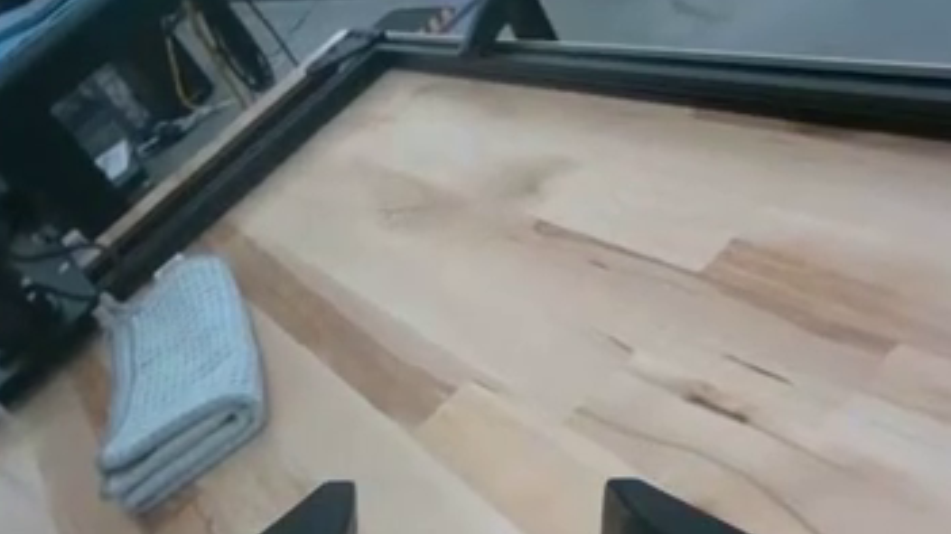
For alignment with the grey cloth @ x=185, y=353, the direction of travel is left.
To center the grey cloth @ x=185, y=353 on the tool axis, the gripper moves 14 cm to the left and 13 cm down.
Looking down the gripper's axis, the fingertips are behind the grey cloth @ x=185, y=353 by 40 cm.
